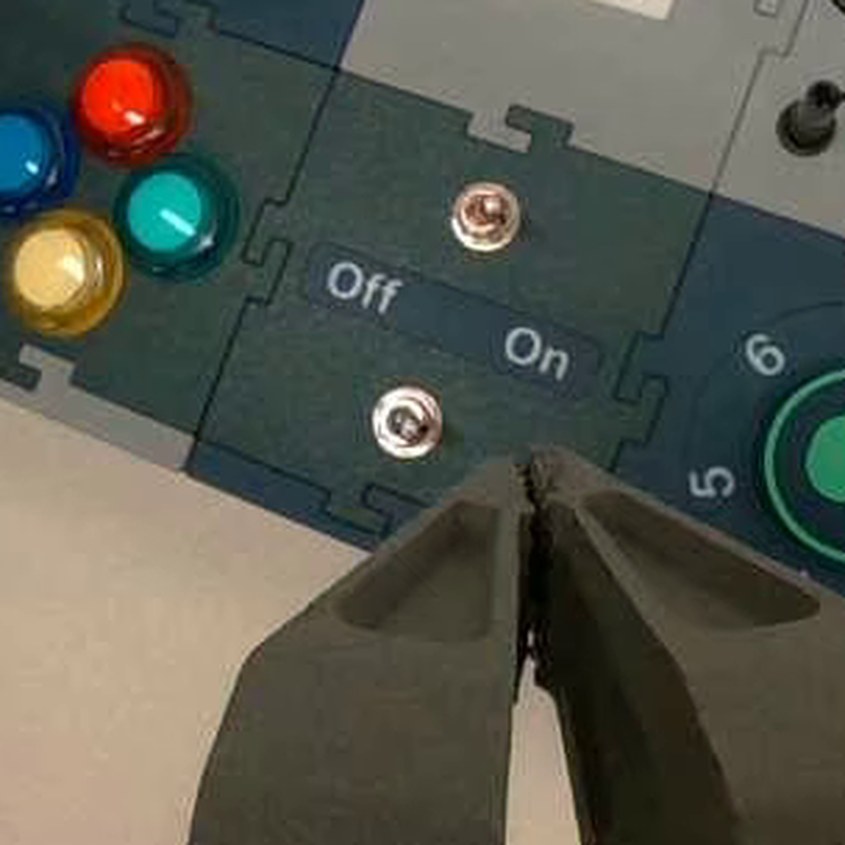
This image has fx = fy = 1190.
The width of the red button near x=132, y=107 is 3.0 cm.
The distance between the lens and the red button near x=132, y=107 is 30.4 cm.
